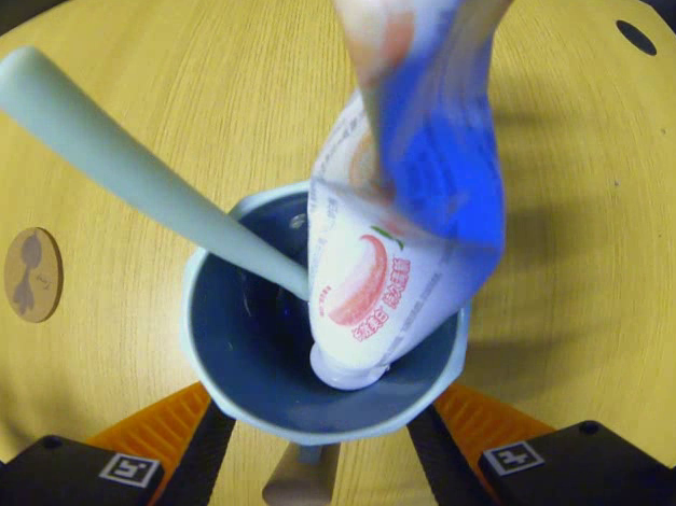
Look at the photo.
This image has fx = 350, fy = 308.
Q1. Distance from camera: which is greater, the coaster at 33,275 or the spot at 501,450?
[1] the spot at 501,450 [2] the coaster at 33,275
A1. 2

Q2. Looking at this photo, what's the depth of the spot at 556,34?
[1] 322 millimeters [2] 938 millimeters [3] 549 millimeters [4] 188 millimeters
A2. 4

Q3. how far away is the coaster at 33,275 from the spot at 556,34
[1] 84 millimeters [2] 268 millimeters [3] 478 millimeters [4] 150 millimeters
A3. 3

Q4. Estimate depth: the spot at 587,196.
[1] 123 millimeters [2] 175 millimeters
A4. 2

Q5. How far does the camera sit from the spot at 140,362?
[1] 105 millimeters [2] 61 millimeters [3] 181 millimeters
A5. 3

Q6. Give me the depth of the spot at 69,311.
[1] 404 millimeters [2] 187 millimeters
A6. 2

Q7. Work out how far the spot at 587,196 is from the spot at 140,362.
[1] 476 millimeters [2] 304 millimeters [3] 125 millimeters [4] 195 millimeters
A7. 2

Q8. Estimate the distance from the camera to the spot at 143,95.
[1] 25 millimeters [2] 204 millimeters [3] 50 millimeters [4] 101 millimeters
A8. 2

